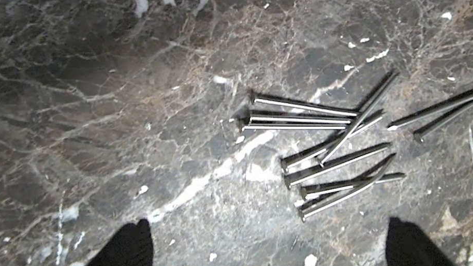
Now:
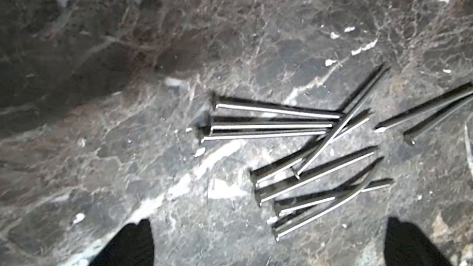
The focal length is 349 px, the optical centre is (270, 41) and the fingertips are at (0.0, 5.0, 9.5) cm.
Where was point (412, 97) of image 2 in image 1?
[420, 100]
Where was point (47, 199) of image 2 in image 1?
[120, 172]
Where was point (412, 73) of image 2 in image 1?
[419, 79]
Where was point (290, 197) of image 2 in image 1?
[314, 184]
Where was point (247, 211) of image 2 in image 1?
[278, 194]
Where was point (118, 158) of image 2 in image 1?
[175, 141]
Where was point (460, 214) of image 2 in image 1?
[467, 210]
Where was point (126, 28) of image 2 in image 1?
[185, 35]
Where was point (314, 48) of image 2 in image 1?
[335, 55]
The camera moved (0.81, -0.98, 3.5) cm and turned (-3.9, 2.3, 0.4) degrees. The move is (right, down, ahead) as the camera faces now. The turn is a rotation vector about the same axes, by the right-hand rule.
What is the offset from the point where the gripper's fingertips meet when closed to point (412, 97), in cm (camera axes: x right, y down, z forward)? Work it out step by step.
Match in image 1: (420, 100)
Lens distortion: small
Corrected for the turn = (420, 100) rotated by (3.9, -2.3, -0.4) degrees = (403, 74)
Disparity in y = 74 - 97 = -23 px
Pixels from centre = 74 - 41 = 33 px
Depth = (focal length · move down - pixels from centre · move ahead) / disparity = (349 · (-0.98) - 33 · 3.5) / (-23) = (-342.02 - 115.5) / (-23) = -457.52 / (-23) = 19.9 cm
Right of the camera ≈ 8.1 cm
Down from the camera ≈ 3.0 cm
Offset = (right, down, depth) - fingertips = (8.1, 3.0, 19.9) - (0.0, 5.0, 9.5) = (8.1, -2.0, 10.4) cm
Between the fingers? no
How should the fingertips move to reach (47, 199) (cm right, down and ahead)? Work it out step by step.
Match in image 1: (120, 172)
Lens distortion: small
Corrected for the turn = (120, 172) rotated by (3.9, -2.3, -0.4) degrees = (108, 149)
Disparity in x = 108 - 47 = 61 px
Pixels from centre = 108 - 270 = -162 px
Depth = (focal length · move right - pixels from centre · move ahead) / disparity = (349 · 0.81 - (-162) · 3.5) / 61 = (282.69 - (-567)) / 61 = 849.69 / 61 = 13.9 cm
Right of the camera ≈ -8.9 cm
Down from the camera ≈ 5.9 cm
Offset = (right, down, depth) - fingertips = (-8.9, 5.9, 13.9) - (0.0, 5.0, 9.5) = (-8.9, 0.9, 4.4) cm
Between the fingers? no
